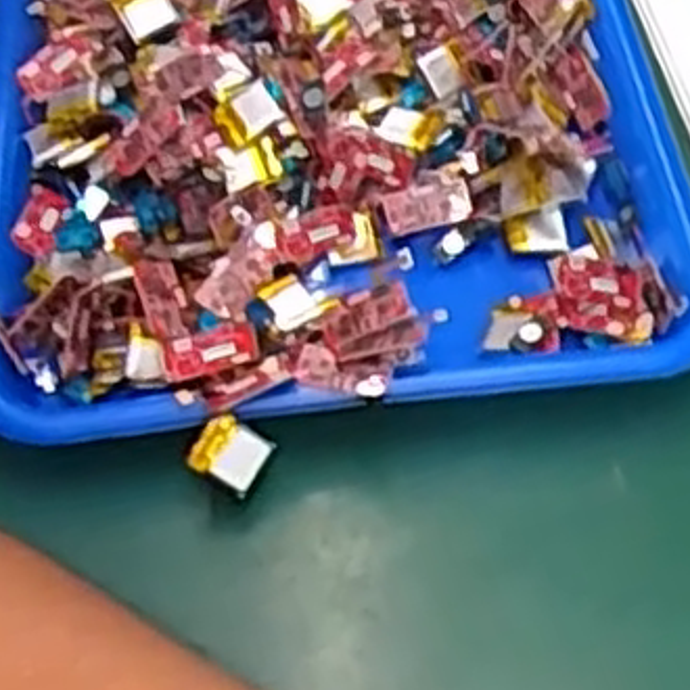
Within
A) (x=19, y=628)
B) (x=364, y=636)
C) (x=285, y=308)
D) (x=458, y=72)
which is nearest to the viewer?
(x=19, y=628)

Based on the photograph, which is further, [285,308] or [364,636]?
[285,308]

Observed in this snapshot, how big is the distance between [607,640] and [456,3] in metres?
0.246

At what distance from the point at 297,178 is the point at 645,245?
0.125 m

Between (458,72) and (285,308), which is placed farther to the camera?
(458,72)

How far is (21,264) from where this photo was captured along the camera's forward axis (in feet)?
1.512

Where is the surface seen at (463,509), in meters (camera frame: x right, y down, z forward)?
(0.037, 0.051, 0.431)

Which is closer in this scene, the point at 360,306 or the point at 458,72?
the point at 360,306

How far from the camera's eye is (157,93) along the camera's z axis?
47.5 centimetres

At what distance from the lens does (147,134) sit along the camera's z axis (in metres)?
0.478

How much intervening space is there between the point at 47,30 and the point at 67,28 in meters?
0.012

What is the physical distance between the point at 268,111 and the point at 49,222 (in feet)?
0.277

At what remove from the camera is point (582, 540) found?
42.6 cm

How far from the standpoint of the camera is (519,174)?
1.571 ft

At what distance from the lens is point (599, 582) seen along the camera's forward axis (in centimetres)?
41.7

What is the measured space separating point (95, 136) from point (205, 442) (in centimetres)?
13.2

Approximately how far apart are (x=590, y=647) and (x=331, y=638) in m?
0.076

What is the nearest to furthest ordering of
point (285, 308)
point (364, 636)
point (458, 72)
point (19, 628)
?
1. point (19, 628)
2. point (364, 636)
3. point (285, 308)
4. point (458, 72)

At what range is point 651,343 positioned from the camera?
17.30 inches

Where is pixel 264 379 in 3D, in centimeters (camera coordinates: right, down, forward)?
(-2.4, 1.0, 41.9)

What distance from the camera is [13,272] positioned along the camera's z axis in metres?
0.460

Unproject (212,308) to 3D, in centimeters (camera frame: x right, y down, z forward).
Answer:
(-4.2, -1.2, 43.9)

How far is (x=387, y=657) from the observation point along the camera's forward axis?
406 mm
